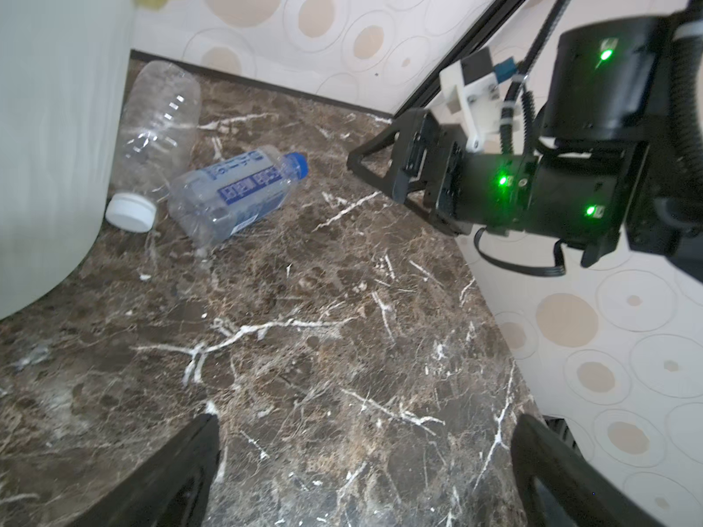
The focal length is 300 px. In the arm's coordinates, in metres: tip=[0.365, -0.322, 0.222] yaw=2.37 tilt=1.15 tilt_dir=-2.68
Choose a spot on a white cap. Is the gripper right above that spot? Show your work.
White cap: at (131, 214)
Where the gripper would land: (203, 455)
Gap right in the image: about -0.105 m
Gap up in the image: about 0.157 m
Image right, in the arm's axes = (cos(yaw), sin(yaw)) = (cos(2.37), sin(2.37)) = (-0.717, 0.697)
Image up, in the arm's axes = (-sin(yaw), cos(yaw)) = (-0.697, -0.717)
Move = gap right * image right + gap up * image up = -0.105 * (-0.717, 0.697) + 0.157 * (-0.697, -0.717) = (-0.034, -0.186) m
New position = tip + move = (0.365, -0.322) + (-0.034, -0.186) = (0.331, -0.508) m
Distance to move = sqrt((-0.034)^2 + (-0.186)^2) = 0.189 m
Lined up (within 0.02 m)? 0.189 >= 0.02, so no
